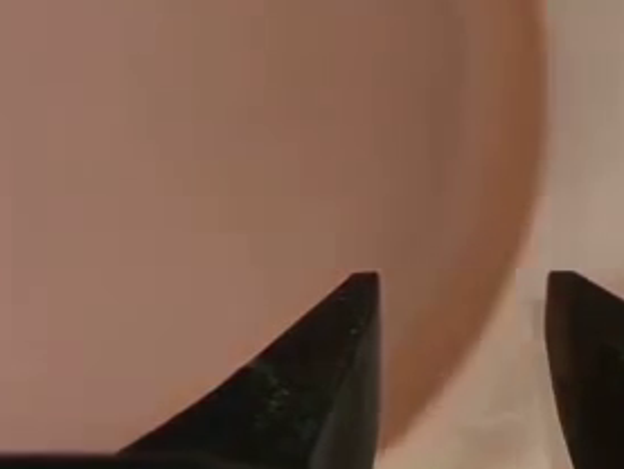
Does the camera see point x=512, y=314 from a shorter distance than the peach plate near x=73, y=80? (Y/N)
N
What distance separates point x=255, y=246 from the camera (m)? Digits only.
0.165
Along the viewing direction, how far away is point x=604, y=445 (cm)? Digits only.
8.6
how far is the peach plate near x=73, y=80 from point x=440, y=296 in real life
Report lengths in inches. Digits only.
3.6
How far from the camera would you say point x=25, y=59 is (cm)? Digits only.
14.9
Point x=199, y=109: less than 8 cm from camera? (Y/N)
N
